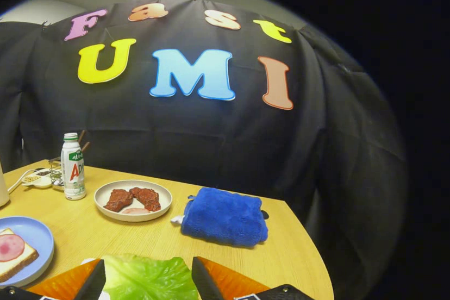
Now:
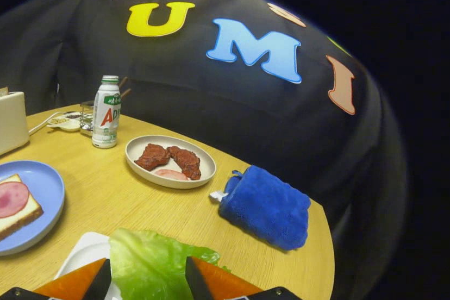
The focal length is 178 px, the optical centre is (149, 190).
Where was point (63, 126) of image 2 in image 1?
[36, 183]
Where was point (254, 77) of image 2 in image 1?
[193, 105]
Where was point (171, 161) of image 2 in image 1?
[134, 200]
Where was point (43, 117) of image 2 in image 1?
[17, 175]
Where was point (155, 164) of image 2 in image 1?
[121, 206]
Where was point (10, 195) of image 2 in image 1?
[8, 244]
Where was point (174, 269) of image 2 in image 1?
[150, 279]
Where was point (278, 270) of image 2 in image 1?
[249, 264]
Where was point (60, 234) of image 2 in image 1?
[56, 269]
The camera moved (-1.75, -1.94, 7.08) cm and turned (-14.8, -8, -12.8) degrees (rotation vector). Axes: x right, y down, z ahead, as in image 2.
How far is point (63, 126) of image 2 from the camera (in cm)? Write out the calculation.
Match in image 1: (36, 183)
Lens distortion: too large to triangulate
Depth by eye ~ 47.1 cm
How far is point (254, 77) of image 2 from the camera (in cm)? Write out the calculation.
Match in image 1: (193, 105)
Lens distortion: too large to triangulate
Depth by eye ~ 40.8 cm
